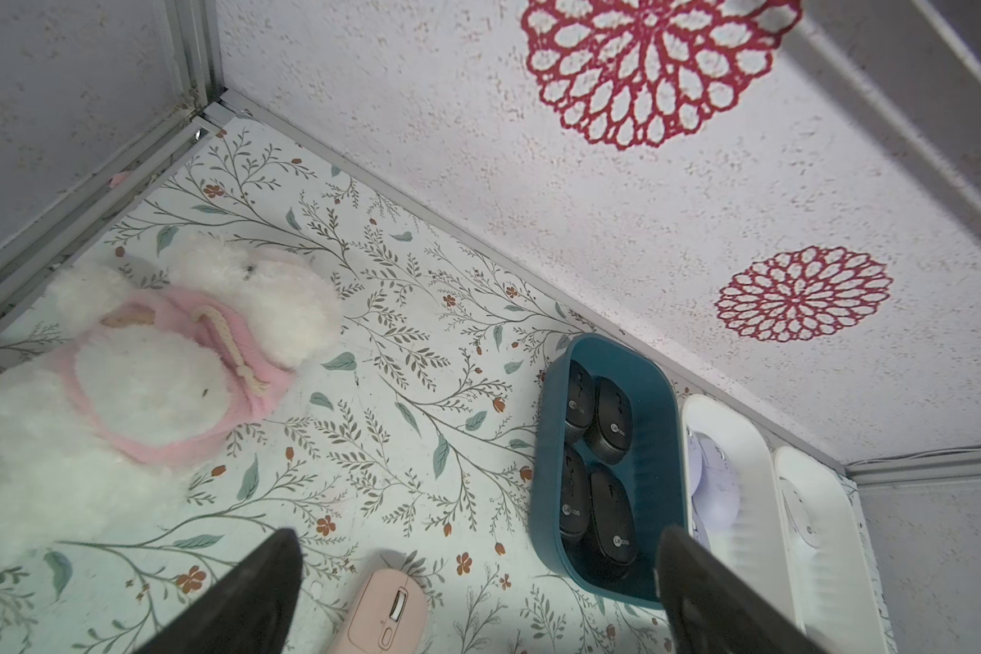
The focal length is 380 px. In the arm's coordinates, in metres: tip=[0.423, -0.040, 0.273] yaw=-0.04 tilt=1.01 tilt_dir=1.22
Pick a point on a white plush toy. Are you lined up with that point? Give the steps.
White plush toy: pixel (146, 380)
Spot straight below the gripper: (346, 542)
Offset right in the picture ≈ -0.110 m
Offset up in the picture ≈ 0.059 m
Picture right, in the arm's axes = (cos(yaw), sin(yaw)) = (cos(-0.04), sin(-0.04)) = (0.999, -0.040)
Picture up, in the arm's axes = (-sin(yaw), cos(yaw)) = (0.040, 0.999)
Move = offset right × picture right + offset up × picture up = -0.110 × (0.999, -0.040) + 0.059 × (0.040, 0.999) = (-0.108, 0.063) m
Goal = tip + move = (0.423, -0.040) + (-0.108, 0.063) = (0.315, 0.023) m
Length of the move = √((-0.108)² + 0.063²) = 0.125 m
Lined up (within 0.02 m)? 0.125 ≥ 0.02, so no
